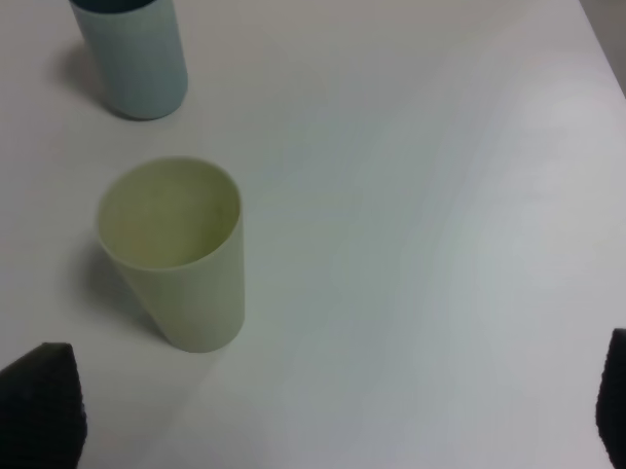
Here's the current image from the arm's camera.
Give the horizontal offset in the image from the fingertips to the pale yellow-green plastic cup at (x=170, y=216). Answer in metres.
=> 0.089 m left to line up with the pale yellow-green plastic cup at (x=170, y=216).
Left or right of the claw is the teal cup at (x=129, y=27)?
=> Left for the teal cup at (x=129, y=27).
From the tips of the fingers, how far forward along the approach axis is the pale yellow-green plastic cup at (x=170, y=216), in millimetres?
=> About 247 mm along the axis.
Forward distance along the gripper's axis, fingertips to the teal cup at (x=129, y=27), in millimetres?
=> 356 mm along the approach axis.
